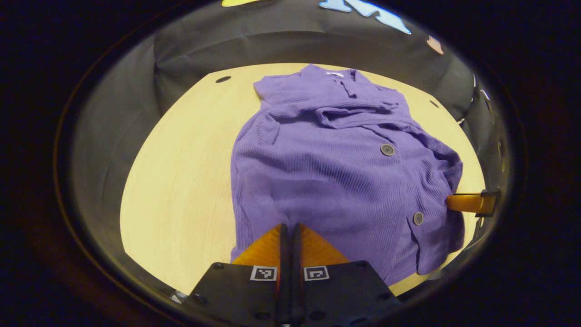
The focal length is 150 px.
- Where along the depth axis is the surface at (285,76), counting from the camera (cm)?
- It's roughly 33.4 cm from the lens.
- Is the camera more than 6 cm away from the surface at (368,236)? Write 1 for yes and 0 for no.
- 1
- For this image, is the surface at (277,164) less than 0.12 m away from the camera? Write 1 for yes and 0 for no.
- 0
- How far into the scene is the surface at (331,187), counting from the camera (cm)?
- It's 16.7 cm away.
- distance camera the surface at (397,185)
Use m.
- Estimated at 0.163 m.
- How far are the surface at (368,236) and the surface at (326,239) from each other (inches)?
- About 2.0 in apart.
